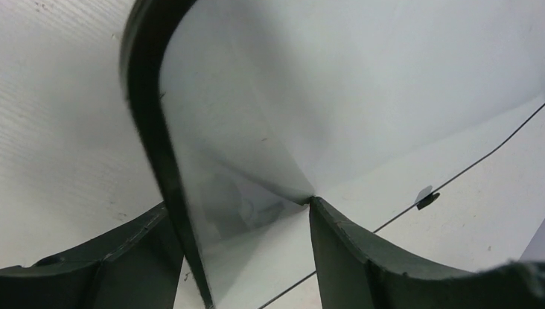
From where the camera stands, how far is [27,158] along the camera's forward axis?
0.18 m

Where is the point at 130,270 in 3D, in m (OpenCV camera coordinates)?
(-0.038, 0.031, 0.084)

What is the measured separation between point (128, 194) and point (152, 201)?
0.02 m

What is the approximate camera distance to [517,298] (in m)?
0.03

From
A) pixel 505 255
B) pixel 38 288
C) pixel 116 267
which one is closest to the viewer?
pixel 38 288

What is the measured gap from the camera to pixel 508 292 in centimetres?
3.5

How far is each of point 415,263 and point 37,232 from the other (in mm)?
221

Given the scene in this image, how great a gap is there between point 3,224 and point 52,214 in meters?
0.03

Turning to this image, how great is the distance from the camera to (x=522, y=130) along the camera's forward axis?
52.9cm

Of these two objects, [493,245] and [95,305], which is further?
[493,245]

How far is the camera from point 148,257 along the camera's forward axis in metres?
0.10

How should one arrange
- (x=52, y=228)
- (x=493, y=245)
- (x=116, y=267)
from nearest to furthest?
1. (x=116, y=267)
2. (x=52, y=228)
3. (x=493, y=245)

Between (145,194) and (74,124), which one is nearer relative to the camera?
(74,124)

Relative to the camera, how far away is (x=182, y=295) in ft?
0.89

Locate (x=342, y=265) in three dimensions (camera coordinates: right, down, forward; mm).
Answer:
(20, 32, 93)

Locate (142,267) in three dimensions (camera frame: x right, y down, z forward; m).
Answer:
(-0.038, 0.033, 0.092)

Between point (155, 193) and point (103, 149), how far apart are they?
0.159ft

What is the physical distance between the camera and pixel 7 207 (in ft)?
0.60

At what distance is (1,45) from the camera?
0.536 feet

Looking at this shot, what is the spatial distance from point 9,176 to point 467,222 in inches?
23.21

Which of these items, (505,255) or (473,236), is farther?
(505,255)

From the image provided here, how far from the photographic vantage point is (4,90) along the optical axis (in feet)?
0.55

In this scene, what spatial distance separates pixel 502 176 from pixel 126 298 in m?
0.62
